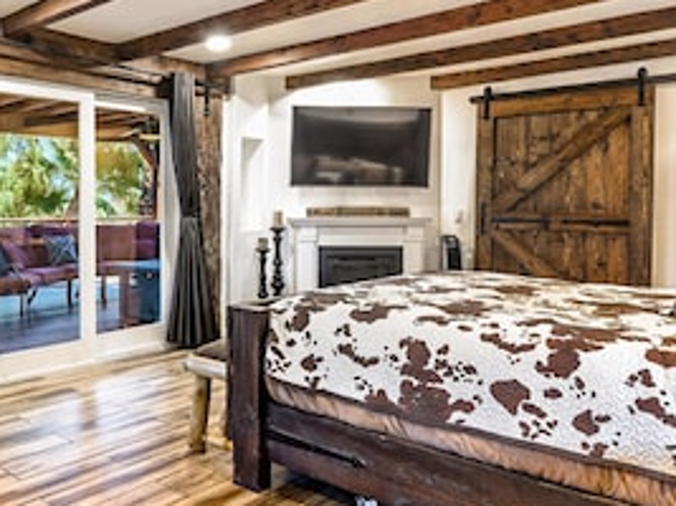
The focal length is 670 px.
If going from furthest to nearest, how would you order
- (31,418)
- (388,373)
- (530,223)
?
1. (530,223)
2. (31,418)
3. (388,373)

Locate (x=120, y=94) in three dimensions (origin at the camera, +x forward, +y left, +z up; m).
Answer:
(4.89, 1.70, 1.23)

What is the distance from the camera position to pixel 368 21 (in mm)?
4684

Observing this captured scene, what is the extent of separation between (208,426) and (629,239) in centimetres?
396

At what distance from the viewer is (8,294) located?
4411 millimetres

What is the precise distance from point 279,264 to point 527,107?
103 inches

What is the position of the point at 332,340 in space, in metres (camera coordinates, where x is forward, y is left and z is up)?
(2.69, 0.05, -0.33)

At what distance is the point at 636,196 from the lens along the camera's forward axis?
19.6 feet

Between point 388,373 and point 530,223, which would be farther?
point 530,223

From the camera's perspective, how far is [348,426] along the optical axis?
8.81ft

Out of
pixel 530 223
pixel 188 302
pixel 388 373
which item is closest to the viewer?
pixel 388 373

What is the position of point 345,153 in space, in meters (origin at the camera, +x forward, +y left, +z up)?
(6.39, -0.01, 0.95)

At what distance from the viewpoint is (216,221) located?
572cm

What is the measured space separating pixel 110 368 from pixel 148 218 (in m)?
1.32

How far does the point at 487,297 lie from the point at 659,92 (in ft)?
11.8

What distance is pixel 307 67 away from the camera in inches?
241

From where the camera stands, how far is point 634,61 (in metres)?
5.72

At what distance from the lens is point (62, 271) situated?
4.70 metres

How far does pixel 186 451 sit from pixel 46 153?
245 centimetres

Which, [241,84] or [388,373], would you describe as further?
[241,84]

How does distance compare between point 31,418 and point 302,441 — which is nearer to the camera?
point 302,441

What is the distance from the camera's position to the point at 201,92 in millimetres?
5546

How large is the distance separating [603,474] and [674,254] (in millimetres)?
4198
